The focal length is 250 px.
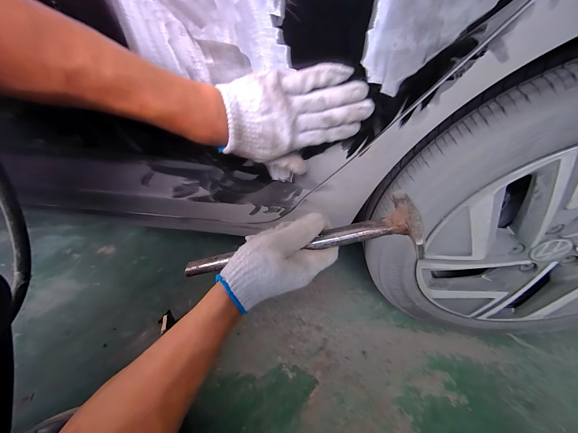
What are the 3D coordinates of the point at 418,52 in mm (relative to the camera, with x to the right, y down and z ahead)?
(131, -167, 253)

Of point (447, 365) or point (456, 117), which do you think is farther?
point (447, 365)

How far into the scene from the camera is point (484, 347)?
0.622 metres

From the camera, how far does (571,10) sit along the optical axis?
8.70 inches

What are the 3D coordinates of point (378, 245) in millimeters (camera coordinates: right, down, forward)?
(174, 57, 486)

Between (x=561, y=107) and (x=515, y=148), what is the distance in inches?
2.17

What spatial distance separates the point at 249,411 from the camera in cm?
50.0

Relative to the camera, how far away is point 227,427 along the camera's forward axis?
0.489 m

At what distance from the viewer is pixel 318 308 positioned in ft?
2.234

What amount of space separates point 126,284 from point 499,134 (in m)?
0.861

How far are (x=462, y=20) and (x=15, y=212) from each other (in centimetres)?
61.0

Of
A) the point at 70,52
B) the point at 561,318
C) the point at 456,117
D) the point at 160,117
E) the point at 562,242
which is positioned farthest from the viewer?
the point at 561,318

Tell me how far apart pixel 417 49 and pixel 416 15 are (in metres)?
0.029

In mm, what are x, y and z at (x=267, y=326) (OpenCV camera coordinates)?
(-55, 279, 633)

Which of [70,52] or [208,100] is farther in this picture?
[208,100]

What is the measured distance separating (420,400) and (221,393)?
0.424 meters

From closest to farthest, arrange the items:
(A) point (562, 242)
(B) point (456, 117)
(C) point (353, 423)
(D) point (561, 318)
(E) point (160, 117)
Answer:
(E) point (160, 117) → (B) point (456, 117) → (A) point (562, 242) → (C) point (353, 423) → (D) point (561, 318)

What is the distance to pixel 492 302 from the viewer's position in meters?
0.546

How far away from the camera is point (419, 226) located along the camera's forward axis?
231 mm

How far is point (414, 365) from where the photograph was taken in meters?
0.583

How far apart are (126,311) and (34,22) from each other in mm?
639

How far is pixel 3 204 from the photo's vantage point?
1.159 ft

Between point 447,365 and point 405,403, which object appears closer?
point 405,403
